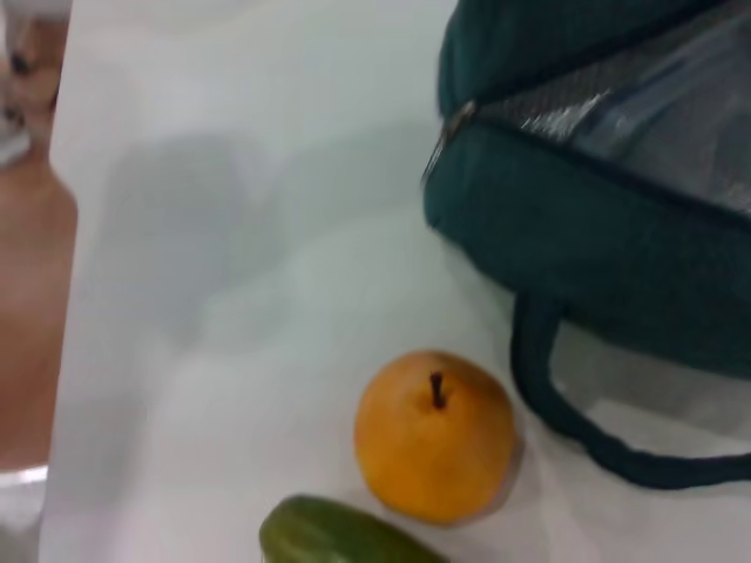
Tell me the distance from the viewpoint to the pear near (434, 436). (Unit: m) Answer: 0.284 metres
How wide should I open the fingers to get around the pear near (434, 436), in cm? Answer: 7.2 centimetres
